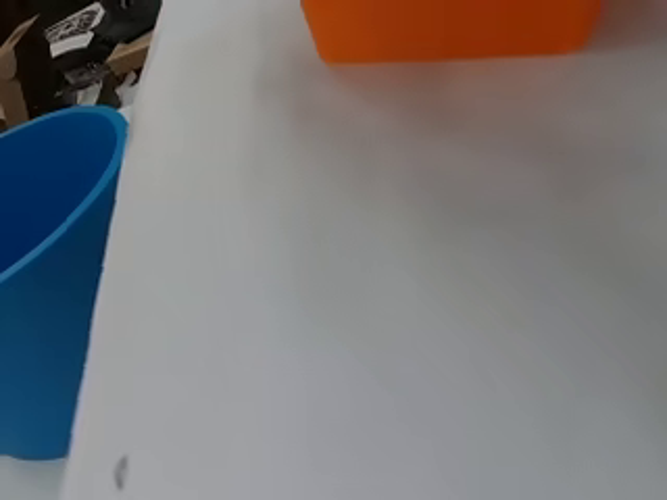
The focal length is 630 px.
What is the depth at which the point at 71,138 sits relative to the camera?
0.378 meters

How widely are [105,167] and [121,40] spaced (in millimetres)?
871

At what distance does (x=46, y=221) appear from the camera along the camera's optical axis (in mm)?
409

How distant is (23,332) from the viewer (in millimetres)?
270

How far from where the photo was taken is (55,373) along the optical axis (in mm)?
287

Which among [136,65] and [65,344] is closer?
[65,344]

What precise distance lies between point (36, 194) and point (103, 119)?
3.41 inches

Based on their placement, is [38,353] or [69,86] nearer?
[38,353]

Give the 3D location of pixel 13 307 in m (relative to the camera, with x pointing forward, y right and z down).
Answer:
(0.263, -0.133, 0.024)

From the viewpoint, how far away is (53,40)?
1.623 m

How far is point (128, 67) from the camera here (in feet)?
3.693

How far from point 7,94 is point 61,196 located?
1061 mm

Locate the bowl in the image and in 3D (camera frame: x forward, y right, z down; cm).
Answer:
(48, 282), at (26.7, -12.0, 1.4)

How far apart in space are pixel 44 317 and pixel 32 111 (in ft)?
4.269

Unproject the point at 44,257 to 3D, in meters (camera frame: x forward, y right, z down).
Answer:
(0.263, -0.120, 0.003)

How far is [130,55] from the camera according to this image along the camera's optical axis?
3.628ft

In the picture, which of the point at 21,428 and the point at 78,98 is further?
the point at 78,98

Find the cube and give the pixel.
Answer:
[449,30]

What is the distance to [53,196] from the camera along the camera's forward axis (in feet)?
1.322
